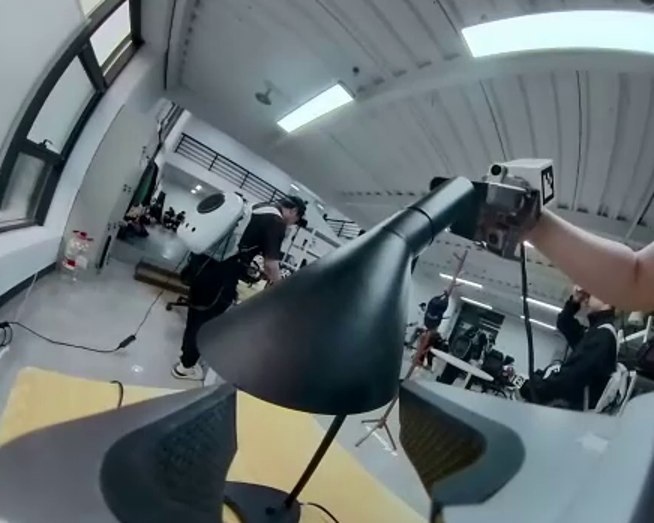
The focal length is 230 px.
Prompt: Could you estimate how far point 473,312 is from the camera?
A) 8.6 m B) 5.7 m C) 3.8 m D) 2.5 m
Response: B

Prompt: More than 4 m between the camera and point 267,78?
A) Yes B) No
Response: B

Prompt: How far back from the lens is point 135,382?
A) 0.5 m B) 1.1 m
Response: B

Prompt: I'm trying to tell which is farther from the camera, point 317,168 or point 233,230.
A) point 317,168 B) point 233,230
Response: A

